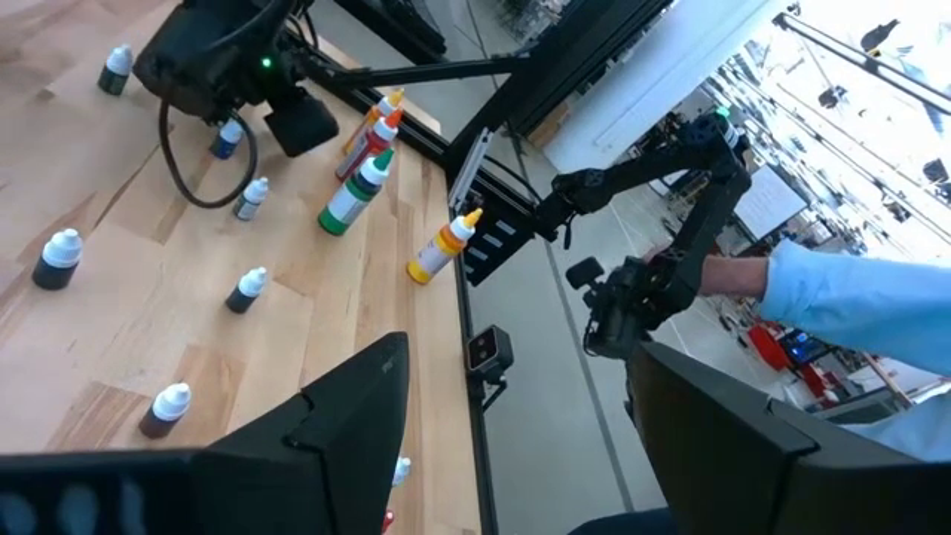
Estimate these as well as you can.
Input: Nudging the white cap located at column 170, row 406 sideways with fingers on its left side in the camera's view: away from the gripper or toward the gripper?
[A] toward the gripper
[B] away from the gripper
Output: [A] toward the gripper
Input: If the white-capped bottle located at column 57, row 262 slid sideways at a constant speed, which way, left or right, would get it out of the photo sooner?
[A] right
[B] left
Output: [B] left
